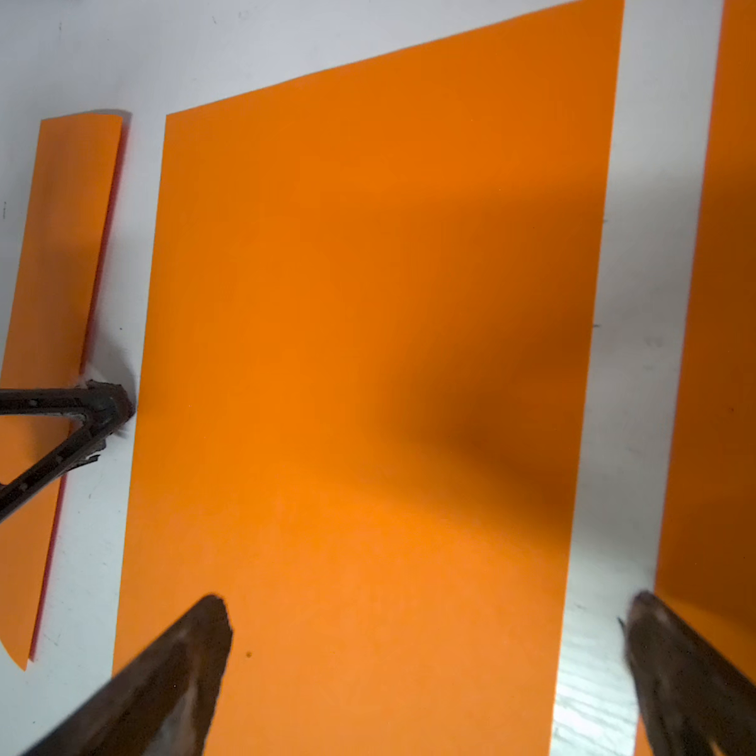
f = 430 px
how far till the fingertips are even with the narrower orange sheet near x=385, y=195
A) 43mm B) 98mm C) 65mm
B) 98mm

Do we move right or left to line up with the narrower orange sheet near x=385, y=195?
A) right B) left
B) left

Up or down from the gripper's aim in the wrist cam: how far to the narrower orange sheet near x=385, y=195?
A) 73mm down B) 73mm up
B) 73mm up

